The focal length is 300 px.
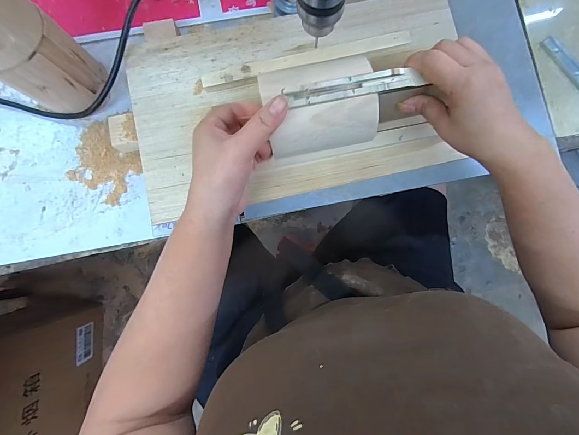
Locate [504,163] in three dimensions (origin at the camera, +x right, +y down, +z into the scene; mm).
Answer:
(176, -44, 238)

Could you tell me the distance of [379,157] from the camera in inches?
13.11

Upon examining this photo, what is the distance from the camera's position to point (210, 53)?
13.91 inches

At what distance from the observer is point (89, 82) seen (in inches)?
14.05

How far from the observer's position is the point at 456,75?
229 millimetres

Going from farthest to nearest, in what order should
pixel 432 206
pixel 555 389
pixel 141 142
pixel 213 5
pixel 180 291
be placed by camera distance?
1. pixel 432 206
2. pixel 213 5
3. pixel 141 142
4. pixel 180 291
5. pixel 555 389

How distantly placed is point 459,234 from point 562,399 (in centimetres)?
97.5

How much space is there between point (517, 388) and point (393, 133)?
24.5 centimetres

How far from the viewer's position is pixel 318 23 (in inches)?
8.34

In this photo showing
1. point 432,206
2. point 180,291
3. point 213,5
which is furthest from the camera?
point 432,206

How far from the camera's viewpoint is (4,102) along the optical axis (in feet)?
1.28

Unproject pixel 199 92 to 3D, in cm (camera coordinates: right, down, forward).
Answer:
(-10.2, -14.4, 35.2)

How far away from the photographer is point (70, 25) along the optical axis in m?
0.39

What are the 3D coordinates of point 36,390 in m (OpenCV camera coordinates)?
(-0.598, 0.410, 0.771)

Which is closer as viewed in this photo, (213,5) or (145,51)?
(145,51)

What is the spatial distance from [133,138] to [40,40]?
0.11m

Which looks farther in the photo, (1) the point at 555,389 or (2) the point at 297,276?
(2) the point at 297,276

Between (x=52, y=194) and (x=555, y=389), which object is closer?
(x=555, y=389)

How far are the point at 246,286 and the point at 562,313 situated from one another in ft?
1.12

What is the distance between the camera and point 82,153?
380mm

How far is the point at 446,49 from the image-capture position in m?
0.24

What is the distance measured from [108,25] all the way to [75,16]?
41 millimetres

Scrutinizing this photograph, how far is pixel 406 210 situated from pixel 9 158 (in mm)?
521
